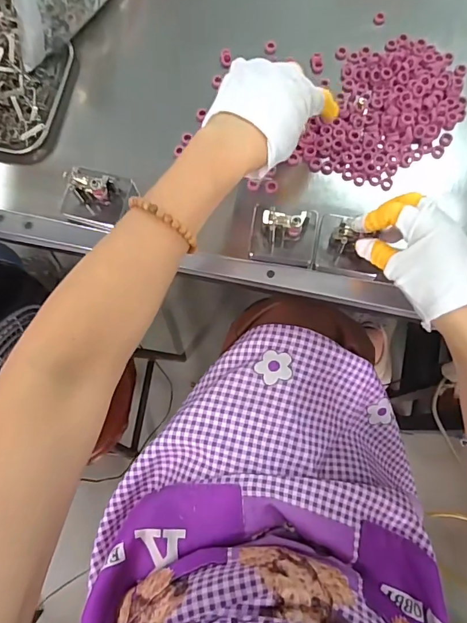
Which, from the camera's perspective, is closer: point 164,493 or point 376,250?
point 376,250

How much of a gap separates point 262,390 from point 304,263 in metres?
0.138

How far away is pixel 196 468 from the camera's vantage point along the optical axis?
44.7 cm

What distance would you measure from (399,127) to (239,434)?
36.2 centimetres

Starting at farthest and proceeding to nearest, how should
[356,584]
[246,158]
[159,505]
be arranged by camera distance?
1. [159,505]
2. [356,584]
3. [246,158]

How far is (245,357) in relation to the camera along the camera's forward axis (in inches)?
18.47

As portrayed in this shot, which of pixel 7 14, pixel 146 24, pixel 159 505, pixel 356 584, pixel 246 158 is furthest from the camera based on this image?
pixel 146 24

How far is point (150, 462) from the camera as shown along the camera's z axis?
1.529 ft

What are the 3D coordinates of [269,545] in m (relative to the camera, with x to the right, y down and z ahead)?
(0.035, 0.232, 0.405)

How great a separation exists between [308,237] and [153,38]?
369mm

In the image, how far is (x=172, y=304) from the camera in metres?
1.209

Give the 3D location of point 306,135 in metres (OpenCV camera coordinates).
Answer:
(0.077, -0.180, 0.470)

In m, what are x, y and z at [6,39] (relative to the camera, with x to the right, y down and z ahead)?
(-0.237, -0.279, 0.489)

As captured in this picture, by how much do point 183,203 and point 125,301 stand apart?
0.081 meters

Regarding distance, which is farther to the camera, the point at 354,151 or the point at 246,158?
the point at 354,151

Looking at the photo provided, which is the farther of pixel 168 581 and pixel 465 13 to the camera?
pixel 465 13

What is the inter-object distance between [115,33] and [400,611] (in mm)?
725

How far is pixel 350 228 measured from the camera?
401 millimetres

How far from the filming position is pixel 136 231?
0.309 meters

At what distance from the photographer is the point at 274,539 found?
419 mm

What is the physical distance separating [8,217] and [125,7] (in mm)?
307

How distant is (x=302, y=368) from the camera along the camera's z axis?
45.8 centimetres

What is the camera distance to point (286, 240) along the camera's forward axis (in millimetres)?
431
